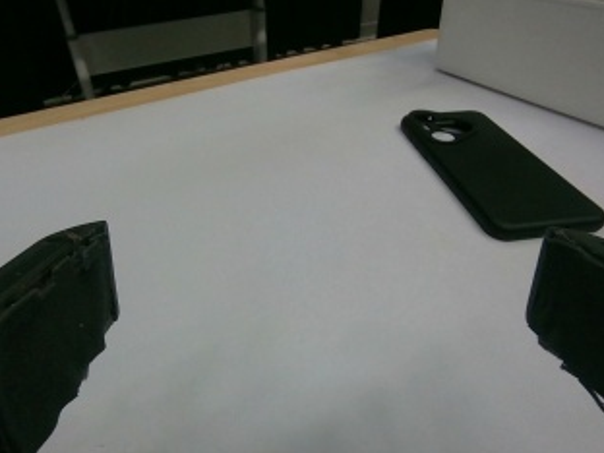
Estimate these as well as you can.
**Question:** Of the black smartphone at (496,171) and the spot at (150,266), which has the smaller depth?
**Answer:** When the black smartphone at (496,171) and the spot at (150,266) are compared by distance to the camera, the closer is the spot at (150,266).

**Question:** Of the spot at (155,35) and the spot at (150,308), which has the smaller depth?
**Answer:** When the spot at (155,35) and the spot at (150,308) are compared by distance to the camera, the closer is the spot at (150,308).

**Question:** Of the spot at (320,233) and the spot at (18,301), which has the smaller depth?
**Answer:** When the spot at (320,233) and the spot at (18,301) are compared by distance to the camera, the closer is the spot at (18,301).

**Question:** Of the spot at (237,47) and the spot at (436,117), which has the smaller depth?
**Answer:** When the spot at (237,47) and the spot at (436,117) are compared by distance to the camera, the closer is the spot at (436,117).

